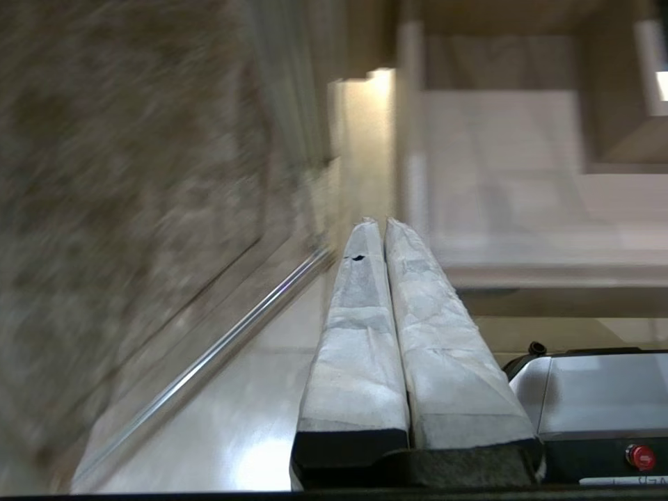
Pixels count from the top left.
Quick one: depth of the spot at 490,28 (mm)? approx. 583 millimetres
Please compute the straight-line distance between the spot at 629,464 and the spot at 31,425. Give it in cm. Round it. approx. 82 centimetres
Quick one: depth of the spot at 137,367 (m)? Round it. approx. 0.70 metres
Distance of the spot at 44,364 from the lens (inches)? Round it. approx. 28 inches
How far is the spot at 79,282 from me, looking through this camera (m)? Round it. approx. 0.73 metres
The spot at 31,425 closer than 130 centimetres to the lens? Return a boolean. true
